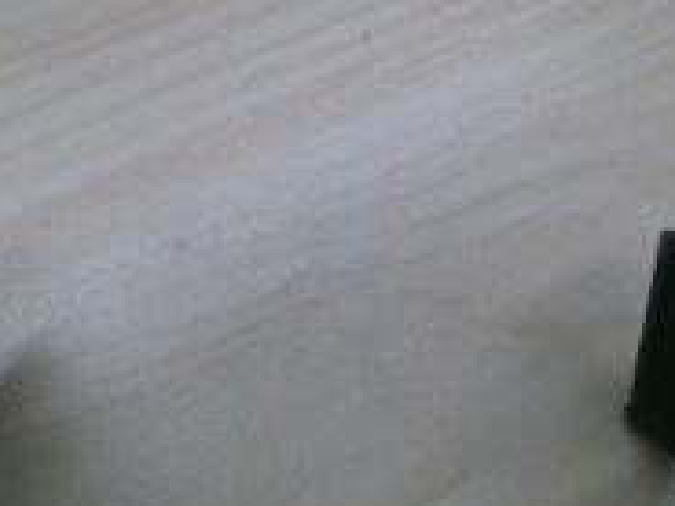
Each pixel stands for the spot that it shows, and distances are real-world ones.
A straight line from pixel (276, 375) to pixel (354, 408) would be 0.01 m long.
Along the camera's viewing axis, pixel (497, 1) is 0.14 m out.
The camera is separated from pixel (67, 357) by 0.10 m.
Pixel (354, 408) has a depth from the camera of 0.10 m.
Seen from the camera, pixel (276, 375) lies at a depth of 0.10 m.
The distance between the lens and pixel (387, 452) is 0.10 m.
